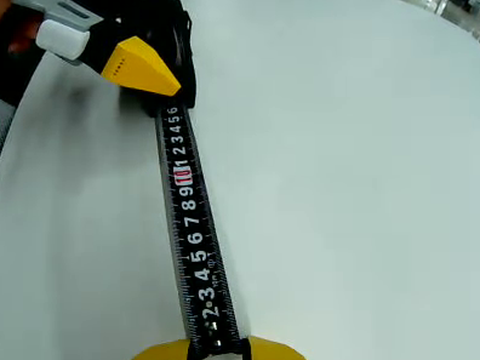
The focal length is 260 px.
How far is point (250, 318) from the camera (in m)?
0.13
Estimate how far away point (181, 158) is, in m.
0.14
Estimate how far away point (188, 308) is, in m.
0.11
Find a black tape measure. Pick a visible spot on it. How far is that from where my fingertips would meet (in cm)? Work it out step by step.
Where the fingertips would meet: pixel (228, 328), depth ≈ 12.5 cm
Black tape measure: pixel (205, 296), depth ≈ 11.2 cm
Forward = object depth - fingertip depth = 11.2 - 12.5 = -1.3 cm
Right of the fingertips ≈ -1.1 cm
Down from the fingertips ≈ -2.3 cm
Distance = sqrt(forward^2 + right^2 + down^2) = sqrt((-1.3)^2 + (-1.1)^2 + (-2.3)^2) = 2.9 cm
